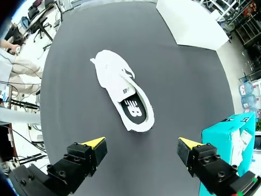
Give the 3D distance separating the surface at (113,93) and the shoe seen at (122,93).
23 mm.
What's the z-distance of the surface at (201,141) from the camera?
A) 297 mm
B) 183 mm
A)
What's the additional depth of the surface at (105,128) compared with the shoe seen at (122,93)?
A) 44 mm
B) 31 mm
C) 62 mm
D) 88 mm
C)
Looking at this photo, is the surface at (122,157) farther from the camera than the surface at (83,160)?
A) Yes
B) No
A)
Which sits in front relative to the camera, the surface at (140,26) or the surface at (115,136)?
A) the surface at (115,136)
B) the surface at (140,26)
A)
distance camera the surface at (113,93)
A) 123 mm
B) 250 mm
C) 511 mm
B)
